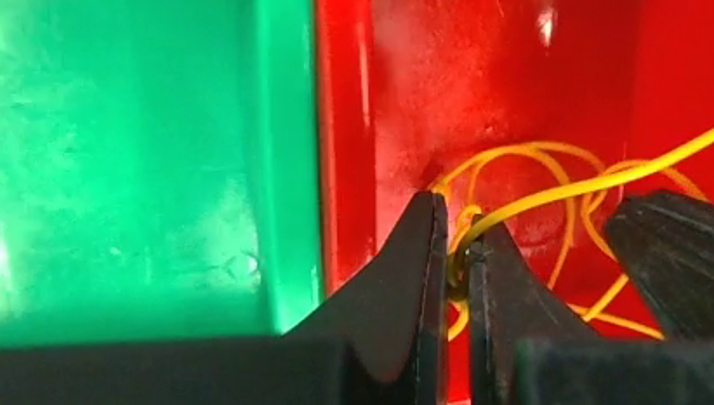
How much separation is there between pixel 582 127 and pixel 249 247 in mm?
112

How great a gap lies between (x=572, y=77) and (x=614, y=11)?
0.025 m

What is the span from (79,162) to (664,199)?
6.21 inches

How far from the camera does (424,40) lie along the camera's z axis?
0.220 metres

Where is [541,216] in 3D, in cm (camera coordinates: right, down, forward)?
(6.1, 0.5, 24.5)

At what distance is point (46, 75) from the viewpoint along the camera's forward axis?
0.696ft

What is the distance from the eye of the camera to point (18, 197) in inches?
8.81

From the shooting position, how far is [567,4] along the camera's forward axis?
22.1 centimetres

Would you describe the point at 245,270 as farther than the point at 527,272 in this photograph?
Yes

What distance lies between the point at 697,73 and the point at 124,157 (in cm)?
16.6

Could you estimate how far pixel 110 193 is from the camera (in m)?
0.227

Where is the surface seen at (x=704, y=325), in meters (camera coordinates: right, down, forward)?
(0.068, 0.025, 0.141)

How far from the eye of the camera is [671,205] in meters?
0.153

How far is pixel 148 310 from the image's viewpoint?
24.2 cm

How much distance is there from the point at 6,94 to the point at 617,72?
17.7 centimetres

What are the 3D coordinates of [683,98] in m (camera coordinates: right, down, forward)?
(0.098, -0.031, 0.211)

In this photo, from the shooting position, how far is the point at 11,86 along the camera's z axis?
0.212 m

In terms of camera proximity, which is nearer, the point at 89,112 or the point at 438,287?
the point at 438,287

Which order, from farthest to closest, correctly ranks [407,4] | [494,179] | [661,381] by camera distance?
[494,179], [407,4], [661,381]

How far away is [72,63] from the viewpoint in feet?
0.695

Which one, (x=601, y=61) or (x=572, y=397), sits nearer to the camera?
(x=572, y=397)

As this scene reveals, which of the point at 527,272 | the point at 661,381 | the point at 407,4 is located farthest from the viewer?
the point at 407,4

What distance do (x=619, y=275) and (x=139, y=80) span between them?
6.45 inches
